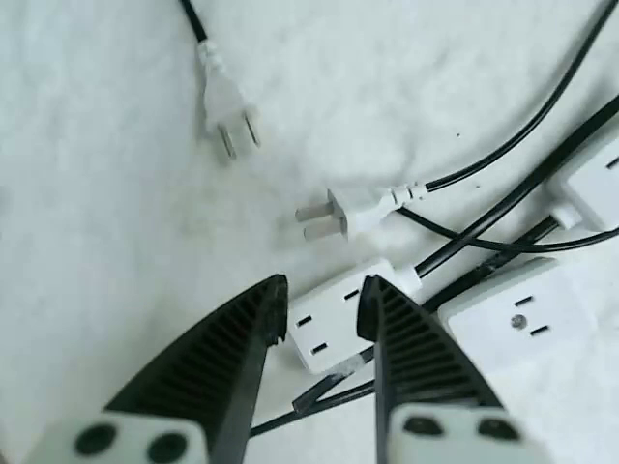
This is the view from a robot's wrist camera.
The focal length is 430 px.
Would you say the small white socket at (324, 333) sits under 70 mm away from the camera? Answer yes or no.
no
Would you say the bigger socket at (517, 313) sits under 200 mm away from the camera? Answer yes or no.
yes
Would you say the spot at (583, 98) sits under 300 mm away from the camera? Answer yes or no.
yes
Would you say the spot at (380, 170) sits under 410 mm away from the camera? Answer yes or no.
yes
Would you say the spot at (448, 291) sits under 300 mm away from the camera? Answer yes or no.
yes
Would you say the spot at (361, 216) sits under 400 mm away from the camera? Answer yes or no.
yes
Work out how far the spot at (90, 83) is from the camera's viewpoint.
From the lens, the spot at (90, 83) is about 209 mm away.
Would you say the spot at (515, 393) sits under 100 mm away from the camera? Answer yes or no.
no
